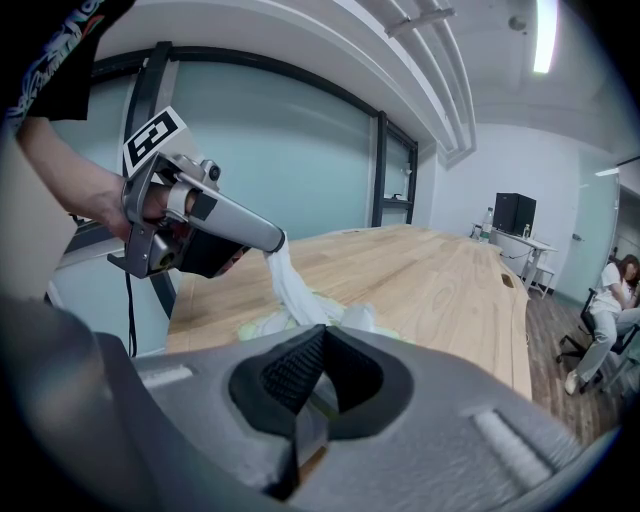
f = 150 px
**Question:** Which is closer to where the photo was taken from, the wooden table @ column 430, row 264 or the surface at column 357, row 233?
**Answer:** the wooden table @ column 430, row 264

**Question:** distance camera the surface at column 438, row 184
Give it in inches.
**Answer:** around 69.6 in

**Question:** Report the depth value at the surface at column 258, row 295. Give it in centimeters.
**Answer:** around 26.3 cm

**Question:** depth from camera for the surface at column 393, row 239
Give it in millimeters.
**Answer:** around 668 mm

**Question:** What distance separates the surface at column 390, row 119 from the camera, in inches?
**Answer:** around 47.3 in

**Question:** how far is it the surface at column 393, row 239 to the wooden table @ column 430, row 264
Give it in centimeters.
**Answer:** around 28.3 cm

